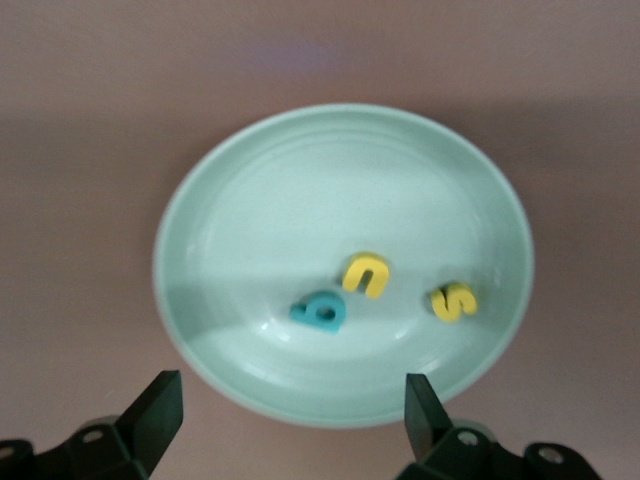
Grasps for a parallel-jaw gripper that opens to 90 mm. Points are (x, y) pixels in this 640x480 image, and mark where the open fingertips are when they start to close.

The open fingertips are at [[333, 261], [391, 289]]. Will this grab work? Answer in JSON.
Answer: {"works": true}

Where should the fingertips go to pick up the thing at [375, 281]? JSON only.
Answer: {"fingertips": [[336, 243], [392, 300]]}

